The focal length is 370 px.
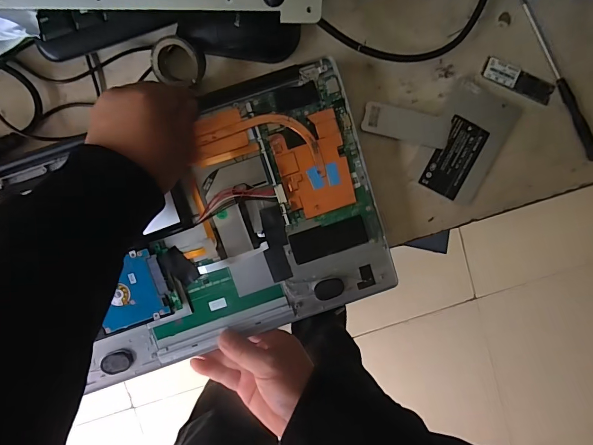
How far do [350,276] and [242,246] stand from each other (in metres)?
0.112

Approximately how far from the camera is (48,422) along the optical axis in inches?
7.76

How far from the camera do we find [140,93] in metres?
0.250

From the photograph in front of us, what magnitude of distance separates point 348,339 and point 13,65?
2.470 ft

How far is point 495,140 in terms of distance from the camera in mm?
392

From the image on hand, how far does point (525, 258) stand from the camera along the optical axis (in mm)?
1325

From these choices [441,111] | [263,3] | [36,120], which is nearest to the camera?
[263,3]

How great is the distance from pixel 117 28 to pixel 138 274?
0.692ft

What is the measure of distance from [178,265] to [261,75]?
20.0 cm

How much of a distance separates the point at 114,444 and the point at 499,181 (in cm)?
124.6

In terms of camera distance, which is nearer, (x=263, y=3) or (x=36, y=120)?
(x=263, y=3)

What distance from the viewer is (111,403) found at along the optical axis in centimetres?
109.8

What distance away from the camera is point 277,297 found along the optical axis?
1.194 feet

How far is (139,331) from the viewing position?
34.8 centimetres

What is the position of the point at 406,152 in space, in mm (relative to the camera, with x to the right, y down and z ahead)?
(109, -70, 380)

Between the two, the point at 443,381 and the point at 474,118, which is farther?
the point at 443,381

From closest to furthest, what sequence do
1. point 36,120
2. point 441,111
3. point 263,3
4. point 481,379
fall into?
1. point 263,3
2. point 36,120
3. point 441,111
4. point 481,379

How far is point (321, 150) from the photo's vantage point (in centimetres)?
34.3

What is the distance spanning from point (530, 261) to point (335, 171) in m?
1.235

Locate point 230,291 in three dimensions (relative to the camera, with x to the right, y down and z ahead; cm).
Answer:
(-6.5, 6.7, 35.6)

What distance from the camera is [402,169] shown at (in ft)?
1.256

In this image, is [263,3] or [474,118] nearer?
[263,3]

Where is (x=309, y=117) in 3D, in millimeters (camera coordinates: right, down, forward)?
(11, -96, 339)
